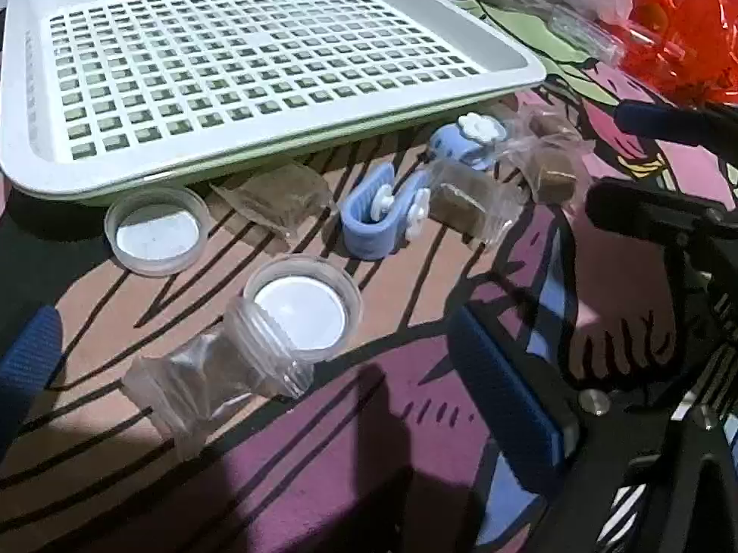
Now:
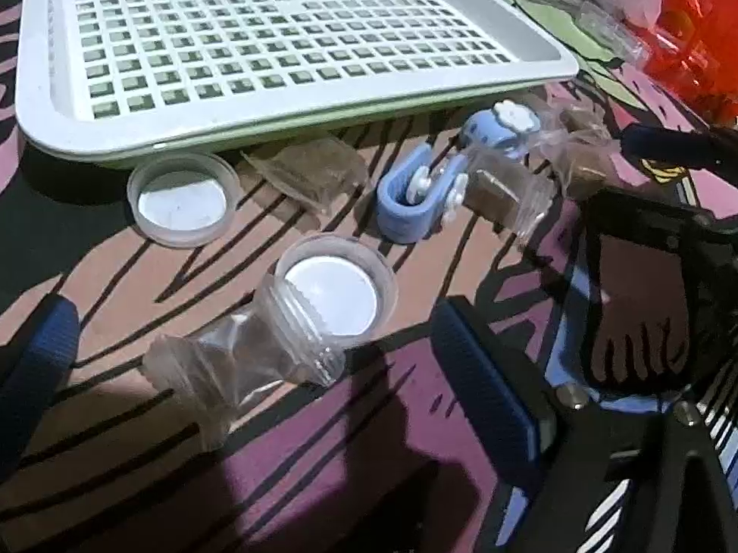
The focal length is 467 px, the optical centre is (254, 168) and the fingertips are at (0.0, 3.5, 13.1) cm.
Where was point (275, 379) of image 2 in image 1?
[243, 392]
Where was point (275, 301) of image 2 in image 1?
[243, 321]
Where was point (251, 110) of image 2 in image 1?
[221, 142]
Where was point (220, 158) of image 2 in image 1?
[191, 191]
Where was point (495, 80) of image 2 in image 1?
[464, 93]
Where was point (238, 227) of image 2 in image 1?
[210, 254]
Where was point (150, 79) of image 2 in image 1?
[124, 119]
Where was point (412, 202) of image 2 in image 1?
[376, 220]
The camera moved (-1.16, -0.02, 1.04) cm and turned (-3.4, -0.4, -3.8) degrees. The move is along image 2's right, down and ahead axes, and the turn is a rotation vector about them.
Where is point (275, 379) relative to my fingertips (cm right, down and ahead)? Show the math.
Match in image 1: (243, 392)
Lens distortion: too large to triangulate
Estimated depth ≈ 12.3 cm
Right of the camera ≈ 0.6 cm
Down from the camera ≈ 6.0 cm
Offset = (right, down, depth) − fingertips = (0.6, 6.0, 12.3) − (0.0, 3.5, 13.1) = (0.6, 2.5, -0.8) cm
Between the fingers? no
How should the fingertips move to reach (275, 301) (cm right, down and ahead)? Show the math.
Match in image 1: (243, 321)
Lens distortion: small
With the camera's turn undone = (243, 321) rotated by (3.4, 0.4, 3.8) degrees = (237, 290)
Disparity in x = 237 − 275 = -38 px
Pixels from centre = 237 − 254 = -17 px
Depth = (focal length × move right − pixels from centre × move ahead) ÷ disparity = (467 × (-1.16) − (-17) × 1.04) ÷ (-38) = (-541.72 − (-17.68)) ÷ (-38) = -524.04 ÷ (-38) = 13.8 cm
Right of the camera ≈ 0.6 cm
Down from the camera ≈ 4.1 cm
Offset = (right, down, depth) − fingertips = (0.6, 4.1, 13.8) − (0.0, 3.5, 13.1) = (0.6, 0.6, 0.7) cm
Between the fingers? maybe
